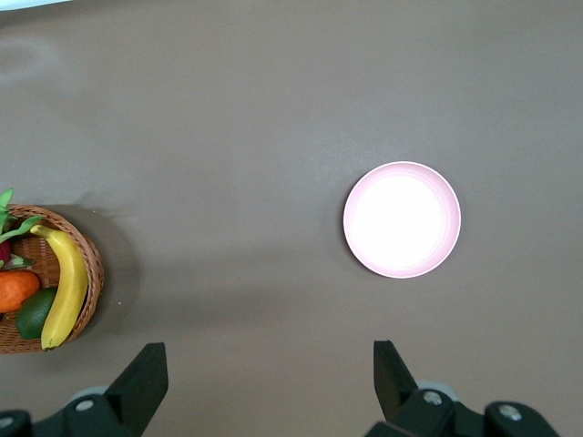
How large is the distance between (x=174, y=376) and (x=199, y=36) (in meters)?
0.612

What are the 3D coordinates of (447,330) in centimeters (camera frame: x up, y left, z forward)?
(-19.8, -27.4, 62.4)

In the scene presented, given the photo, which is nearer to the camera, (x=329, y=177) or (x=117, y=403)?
(x=117, y=403)

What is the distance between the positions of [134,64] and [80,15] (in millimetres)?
128

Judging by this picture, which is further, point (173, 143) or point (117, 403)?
point (173, 143)

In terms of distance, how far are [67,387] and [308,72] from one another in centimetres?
72.4

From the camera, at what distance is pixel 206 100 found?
24.29 inches

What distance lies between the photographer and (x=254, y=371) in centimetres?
63.8

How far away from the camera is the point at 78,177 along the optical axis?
631 mm

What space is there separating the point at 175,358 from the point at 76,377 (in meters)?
0.193

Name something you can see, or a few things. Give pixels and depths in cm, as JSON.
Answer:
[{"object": "pink plate", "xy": [401, 219], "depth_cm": 61.2}]

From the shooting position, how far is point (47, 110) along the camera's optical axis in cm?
62.7

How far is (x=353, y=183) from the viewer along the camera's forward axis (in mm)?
617

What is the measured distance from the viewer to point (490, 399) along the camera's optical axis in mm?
627

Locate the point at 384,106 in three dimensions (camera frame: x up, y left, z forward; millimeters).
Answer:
(197, -158, 608)

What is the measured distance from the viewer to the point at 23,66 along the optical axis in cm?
62.4

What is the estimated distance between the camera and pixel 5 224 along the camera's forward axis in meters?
0.555
